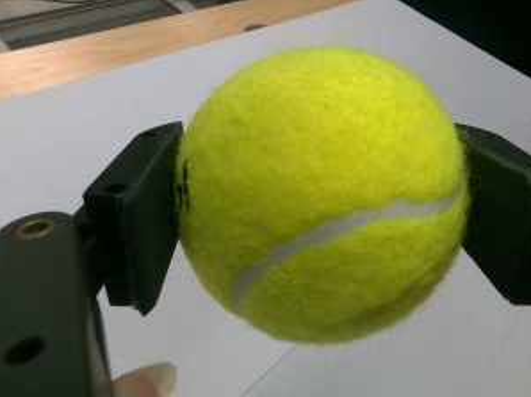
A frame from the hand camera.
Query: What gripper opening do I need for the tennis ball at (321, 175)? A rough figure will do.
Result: Approximately 0.05 meters.
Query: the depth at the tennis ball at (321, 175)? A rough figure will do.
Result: Approximately 0.06 meters.
